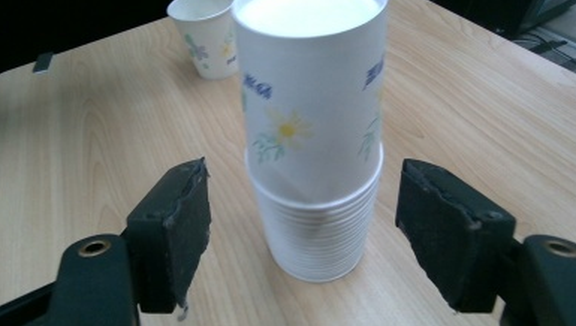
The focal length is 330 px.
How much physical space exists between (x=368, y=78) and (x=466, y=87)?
0.917 ft

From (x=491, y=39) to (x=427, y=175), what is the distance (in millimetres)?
394

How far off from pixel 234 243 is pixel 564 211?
24.9cm

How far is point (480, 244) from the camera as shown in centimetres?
6.9

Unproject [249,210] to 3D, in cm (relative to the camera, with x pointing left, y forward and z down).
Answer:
(3.3, 27.0, 3.9)

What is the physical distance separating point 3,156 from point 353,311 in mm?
385

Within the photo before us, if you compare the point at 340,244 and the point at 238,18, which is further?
the point at 340,244

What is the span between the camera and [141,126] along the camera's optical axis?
0.35m

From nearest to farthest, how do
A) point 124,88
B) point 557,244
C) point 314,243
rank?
point 557,244
point 314,243
point 124,88

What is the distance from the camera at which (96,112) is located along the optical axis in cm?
37.0

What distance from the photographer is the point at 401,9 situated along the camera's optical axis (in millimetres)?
455

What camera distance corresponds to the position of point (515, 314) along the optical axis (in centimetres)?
6.7

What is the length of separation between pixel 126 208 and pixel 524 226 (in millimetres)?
318

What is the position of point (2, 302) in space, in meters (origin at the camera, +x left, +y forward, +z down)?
(0.216, 0.237, 0.106)

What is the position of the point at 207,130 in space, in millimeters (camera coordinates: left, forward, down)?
(84, 335, -33)

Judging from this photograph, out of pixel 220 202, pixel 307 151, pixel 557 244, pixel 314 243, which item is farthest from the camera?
pixel 220 202

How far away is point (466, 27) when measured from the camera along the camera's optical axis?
1.353ft

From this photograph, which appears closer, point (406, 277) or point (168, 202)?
point (168, 202)

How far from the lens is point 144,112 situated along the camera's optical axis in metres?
0.36

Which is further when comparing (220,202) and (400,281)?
(220,202)

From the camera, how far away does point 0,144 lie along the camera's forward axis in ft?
1.15

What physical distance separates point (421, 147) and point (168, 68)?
0.32m

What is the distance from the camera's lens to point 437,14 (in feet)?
1.44
